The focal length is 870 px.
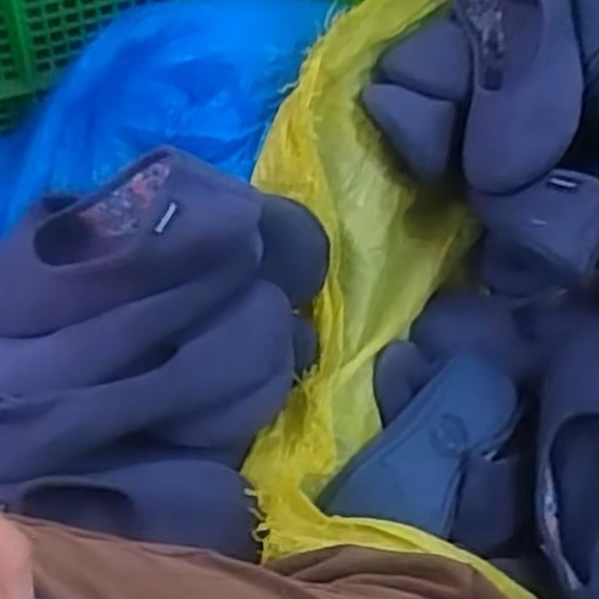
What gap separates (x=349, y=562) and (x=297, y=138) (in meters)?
0.436

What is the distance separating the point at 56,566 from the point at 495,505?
1.524 ft

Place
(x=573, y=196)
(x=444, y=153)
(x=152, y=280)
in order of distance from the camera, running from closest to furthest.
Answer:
(x=152, y=280) → (x=573, y=196) → (x=444, y=153)

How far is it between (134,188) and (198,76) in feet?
0.607

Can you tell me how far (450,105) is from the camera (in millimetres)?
782

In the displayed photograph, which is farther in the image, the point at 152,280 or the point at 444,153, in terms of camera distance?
the point at 444,153

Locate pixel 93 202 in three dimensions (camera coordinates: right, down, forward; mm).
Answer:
(-164, -77, 683)

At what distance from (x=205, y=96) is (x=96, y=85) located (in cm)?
10.3

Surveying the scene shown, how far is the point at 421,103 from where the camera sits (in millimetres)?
769

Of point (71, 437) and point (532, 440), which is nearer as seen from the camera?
point (71, 437)

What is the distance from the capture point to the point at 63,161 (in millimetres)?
791

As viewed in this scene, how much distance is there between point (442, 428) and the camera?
27.62 inches

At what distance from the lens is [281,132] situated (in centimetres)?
75.6

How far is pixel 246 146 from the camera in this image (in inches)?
31.23

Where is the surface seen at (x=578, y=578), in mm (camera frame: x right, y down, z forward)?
(212, 214, 675)

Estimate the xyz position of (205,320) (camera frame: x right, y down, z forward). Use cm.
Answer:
(-7.2, 1.6, 65.9)

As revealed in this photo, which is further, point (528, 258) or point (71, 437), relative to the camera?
point (528, 258)

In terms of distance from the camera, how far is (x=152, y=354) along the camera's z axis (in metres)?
0.658

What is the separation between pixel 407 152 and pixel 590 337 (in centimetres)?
22.8

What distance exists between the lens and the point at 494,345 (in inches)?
30.13

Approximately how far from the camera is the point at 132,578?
0.977 feet

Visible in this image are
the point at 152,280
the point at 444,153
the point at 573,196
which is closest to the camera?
the point at 152,280

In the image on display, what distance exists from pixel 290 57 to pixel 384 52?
0.278ft
